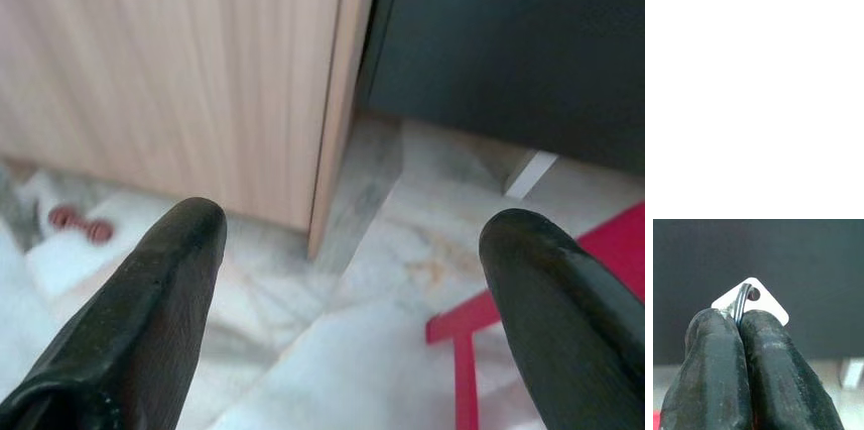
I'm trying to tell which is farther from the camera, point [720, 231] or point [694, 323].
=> That would be point [720, 231].
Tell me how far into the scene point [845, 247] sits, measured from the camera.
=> Depth: 50.2 cm.
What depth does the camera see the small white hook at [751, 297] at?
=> Close to 10.7 cm.
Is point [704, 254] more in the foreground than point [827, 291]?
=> Yes.
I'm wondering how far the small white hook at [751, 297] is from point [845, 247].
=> Around 43.2 cm.
